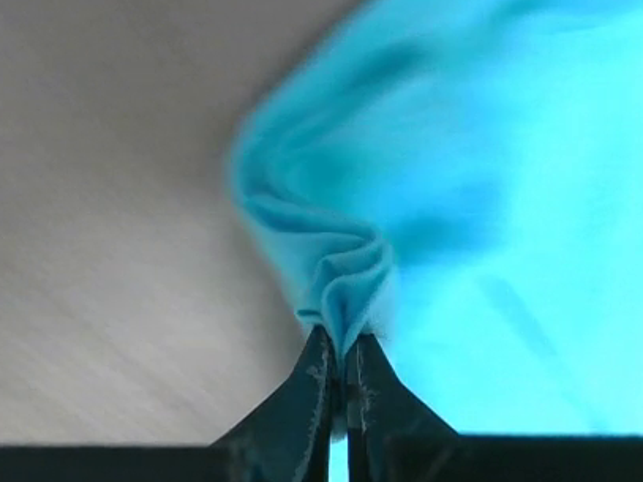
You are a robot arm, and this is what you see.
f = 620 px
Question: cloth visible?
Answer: Yes

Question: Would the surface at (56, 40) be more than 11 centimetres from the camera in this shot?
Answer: Yes

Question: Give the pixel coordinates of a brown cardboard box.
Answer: No brown cardboard box visible

